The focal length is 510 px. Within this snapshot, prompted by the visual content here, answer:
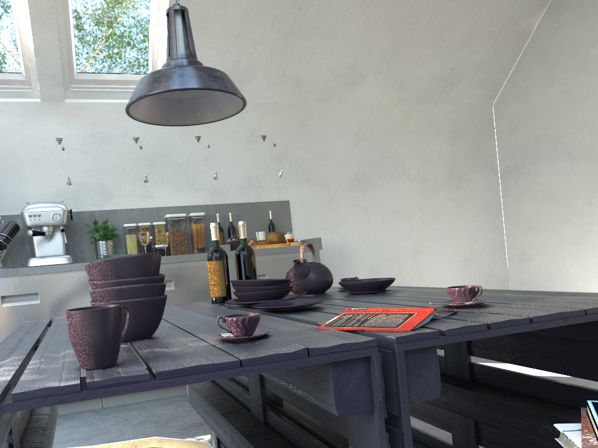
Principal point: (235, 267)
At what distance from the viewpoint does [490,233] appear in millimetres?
5290

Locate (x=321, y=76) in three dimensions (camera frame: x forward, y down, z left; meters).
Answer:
(4.54, -1.70, -0.78)

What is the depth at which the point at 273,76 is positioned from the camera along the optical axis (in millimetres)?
4414

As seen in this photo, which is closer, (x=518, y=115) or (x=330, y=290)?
(x=330, y=290)

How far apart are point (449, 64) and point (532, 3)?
32.5 inches

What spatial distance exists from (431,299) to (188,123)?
112 centimetres

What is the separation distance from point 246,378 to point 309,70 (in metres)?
3.17

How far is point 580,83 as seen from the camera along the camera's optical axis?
441cm

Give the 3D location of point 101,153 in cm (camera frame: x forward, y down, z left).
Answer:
(416, -93, 109)

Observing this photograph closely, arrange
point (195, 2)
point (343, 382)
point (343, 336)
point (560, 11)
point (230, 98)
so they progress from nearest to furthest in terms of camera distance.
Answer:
1. point (343, 382)
2. point (343, 336)
3. point (230, 98)
4. point (195, 2)
5. point (560, 11)

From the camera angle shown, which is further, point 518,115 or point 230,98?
point 518,115

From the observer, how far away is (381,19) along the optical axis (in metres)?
4.30

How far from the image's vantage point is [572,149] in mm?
4539

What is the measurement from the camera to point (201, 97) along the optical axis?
196cm

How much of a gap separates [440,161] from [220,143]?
2.28 meters

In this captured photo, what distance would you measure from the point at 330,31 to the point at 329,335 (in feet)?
12.7

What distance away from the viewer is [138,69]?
423 centimetres

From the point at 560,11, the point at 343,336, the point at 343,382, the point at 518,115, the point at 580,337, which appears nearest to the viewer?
the point at 343,382

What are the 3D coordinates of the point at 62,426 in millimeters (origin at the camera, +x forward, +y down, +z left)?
(3302, 1030, 1130)

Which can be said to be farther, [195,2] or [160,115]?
[195,2]

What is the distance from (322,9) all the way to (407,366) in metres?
3.85

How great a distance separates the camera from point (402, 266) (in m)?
4.97

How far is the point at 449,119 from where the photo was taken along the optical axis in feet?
17.0
